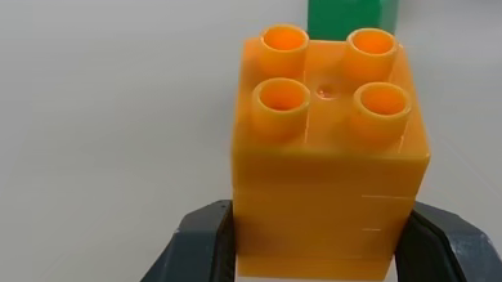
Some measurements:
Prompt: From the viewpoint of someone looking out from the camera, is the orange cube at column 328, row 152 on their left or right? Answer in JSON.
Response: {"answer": "right"}

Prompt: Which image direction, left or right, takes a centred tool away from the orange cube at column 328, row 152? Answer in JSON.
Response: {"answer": "left"}

